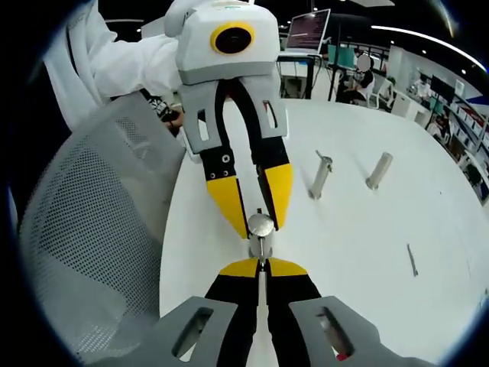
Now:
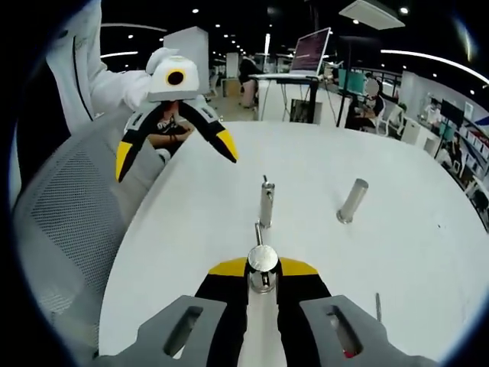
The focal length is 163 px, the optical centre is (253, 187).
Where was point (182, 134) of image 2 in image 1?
[176, 120]
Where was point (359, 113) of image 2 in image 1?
[347, 86]
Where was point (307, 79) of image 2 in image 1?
[308, 58]
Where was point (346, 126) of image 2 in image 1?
[337, 100]
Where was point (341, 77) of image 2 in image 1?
[330, 53]
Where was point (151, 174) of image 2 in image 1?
[172, 165]
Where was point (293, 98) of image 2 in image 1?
[284, 74]
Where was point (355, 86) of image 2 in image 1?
[346, 62]
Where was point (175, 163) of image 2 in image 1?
hidden
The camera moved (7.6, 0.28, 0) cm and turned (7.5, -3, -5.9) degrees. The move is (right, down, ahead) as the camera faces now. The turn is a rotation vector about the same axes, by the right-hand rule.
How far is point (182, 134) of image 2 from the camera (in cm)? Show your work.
Same point in image 1: (176, 120)
Lens distortion: too large to triangulate
Estimated depth ≈ 89.2 cm
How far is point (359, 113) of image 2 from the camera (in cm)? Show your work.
Same point in image 1: (347, 86)
Lens distortion: too large to triangulate
Estimated depth ≈ 180.5 cm
